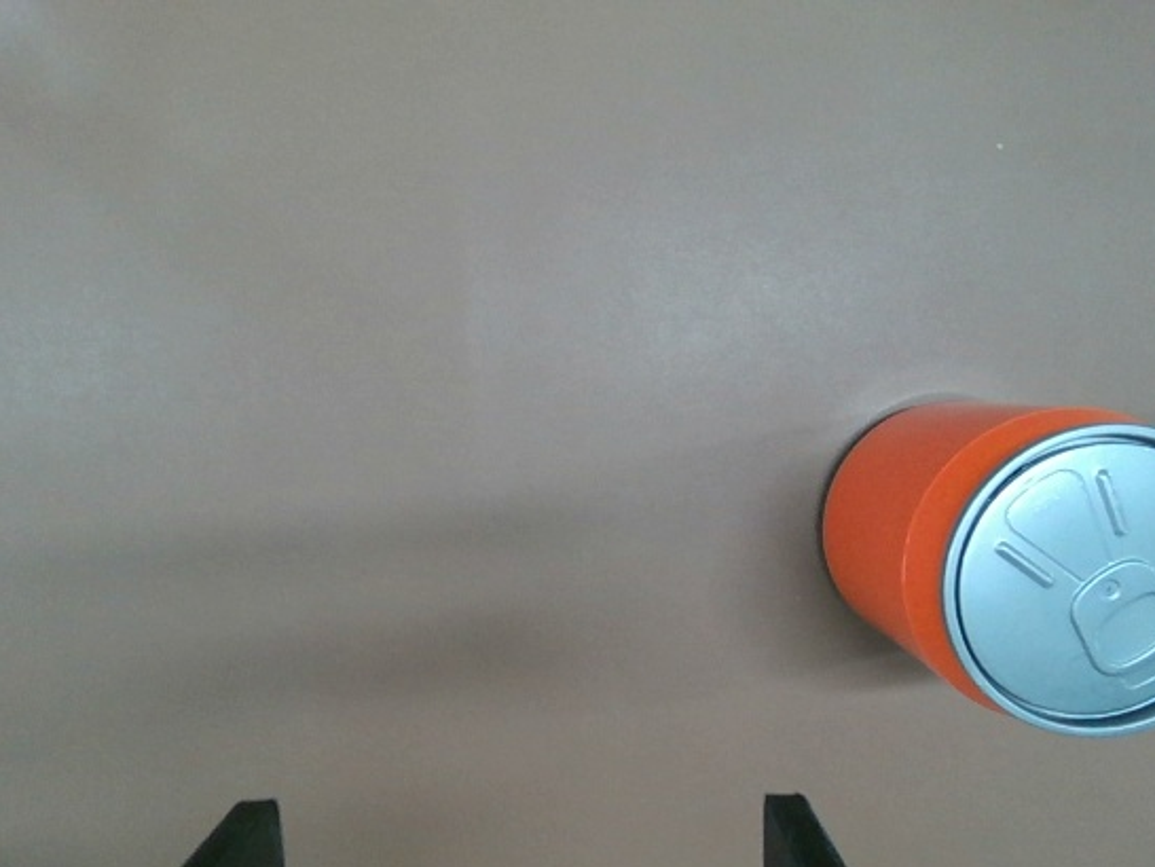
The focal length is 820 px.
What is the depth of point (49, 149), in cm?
59.2
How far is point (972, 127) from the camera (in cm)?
57.2
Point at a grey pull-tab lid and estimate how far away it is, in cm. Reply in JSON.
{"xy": [1096, 582], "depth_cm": 41.8}
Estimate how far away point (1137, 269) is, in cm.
58.3
